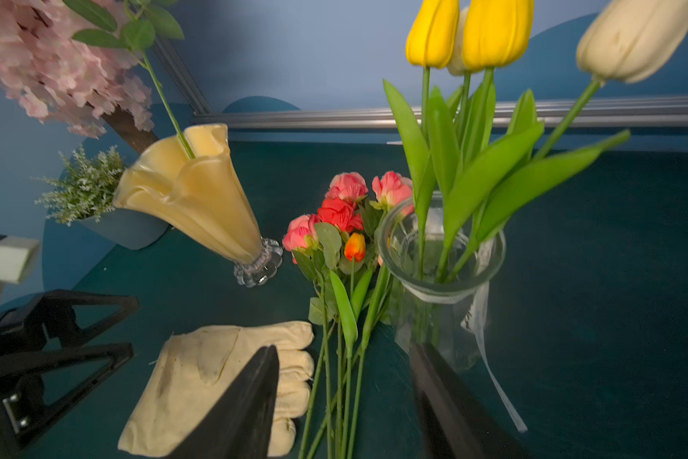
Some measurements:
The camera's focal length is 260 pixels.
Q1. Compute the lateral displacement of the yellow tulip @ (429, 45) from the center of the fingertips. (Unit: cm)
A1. right 6.0

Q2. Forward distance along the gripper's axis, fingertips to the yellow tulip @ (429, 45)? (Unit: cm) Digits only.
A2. 14.3

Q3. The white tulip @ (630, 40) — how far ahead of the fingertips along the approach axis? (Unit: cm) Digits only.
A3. 7.6

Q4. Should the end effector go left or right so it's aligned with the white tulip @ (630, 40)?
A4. right

